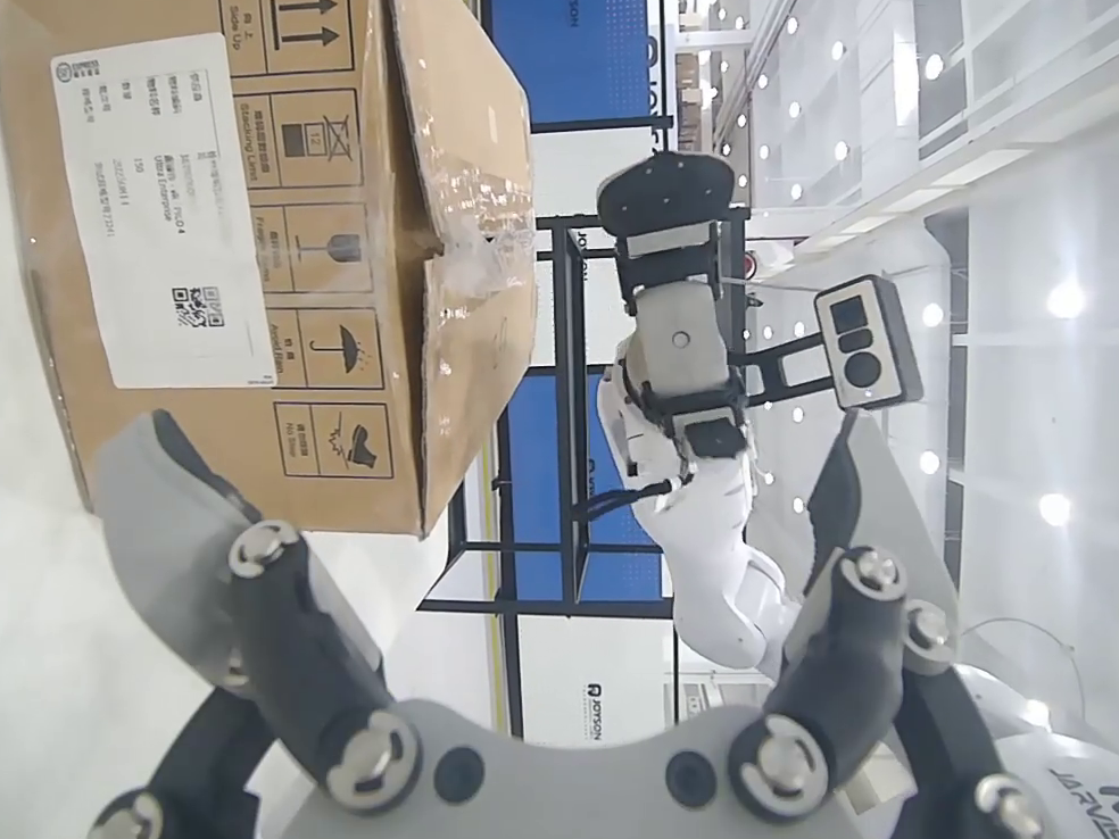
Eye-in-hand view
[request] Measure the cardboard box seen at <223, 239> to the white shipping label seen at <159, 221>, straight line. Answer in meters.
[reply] Roughly 0.026 meters.
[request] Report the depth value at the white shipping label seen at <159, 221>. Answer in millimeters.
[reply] Roughly 198 millimeters.
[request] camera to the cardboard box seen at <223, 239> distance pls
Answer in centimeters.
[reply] Roughly 19.8 centimeters.
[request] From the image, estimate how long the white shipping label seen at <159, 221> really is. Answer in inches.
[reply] Roughly 5.0 inches.
